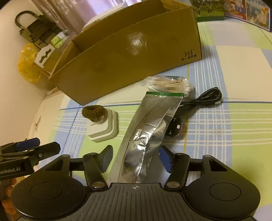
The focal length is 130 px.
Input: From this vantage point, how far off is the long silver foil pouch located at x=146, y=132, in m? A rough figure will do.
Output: Roughly 0.15 meters.
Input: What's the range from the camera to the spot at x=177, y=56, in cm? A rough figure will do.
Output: Estimated at 23 centimeters.
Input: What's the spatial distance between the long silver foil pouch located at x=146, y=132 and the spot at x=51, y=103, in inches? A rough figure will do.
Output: Estimated: 52 inches.
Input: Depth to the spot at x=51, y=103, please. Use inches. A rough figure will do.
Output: Somewhere near 44 inches.
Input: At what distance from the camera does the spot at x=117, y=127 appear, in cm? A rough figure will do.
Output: Around 25 centimeters.
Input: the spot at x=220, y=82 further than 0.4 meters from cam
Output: No.
